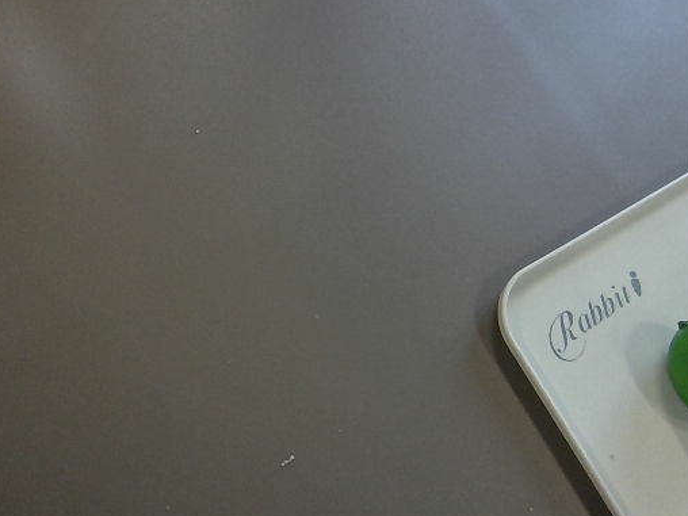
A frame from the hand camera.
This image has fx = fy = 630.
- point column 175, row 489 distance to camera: 12.0 inches
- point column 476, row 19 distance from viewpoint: 18.1 inches
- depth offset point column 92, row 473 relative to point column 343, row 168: -3.6 inches
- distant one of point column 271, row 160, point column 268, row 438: Point column 271, row 160
